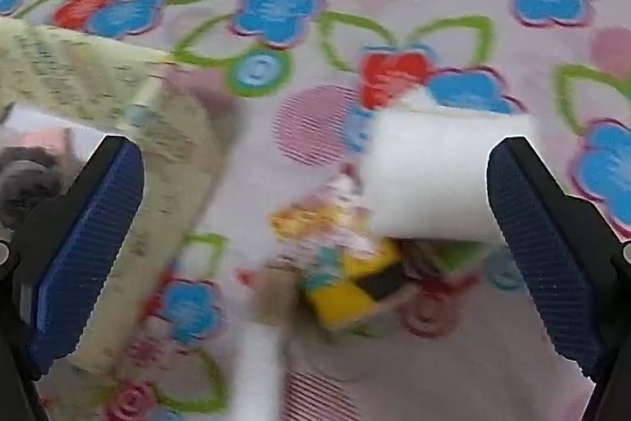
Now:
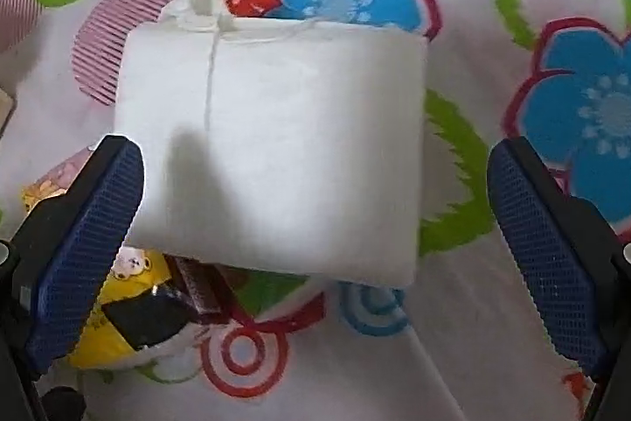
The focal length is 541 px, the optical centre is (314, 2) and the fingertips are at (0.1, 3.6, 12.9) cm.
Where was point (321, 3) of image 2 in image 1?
[455, 107]
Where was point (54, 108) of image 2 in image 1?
[269, 166]
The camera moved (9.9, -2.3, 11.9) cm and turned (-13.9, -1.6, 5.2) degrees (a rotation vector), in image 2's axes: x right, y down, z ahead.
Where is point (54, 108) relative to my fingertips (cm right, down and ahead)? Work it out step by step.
Match in image 1: (269, 166)
Lens distortion: too large to triangulate
Estimated depth: about 21.4 cm
Right of the camera: about -11.4 cm
Down from the camera: about 4.6 cm
From the fingertips = (right, down, depth) - fingertips = (-11.4, 4.6, 21.4) - (0.1, 3.6, 12.9) = (-11.5, 1.0, 8.5) cm
Between the fingers? no
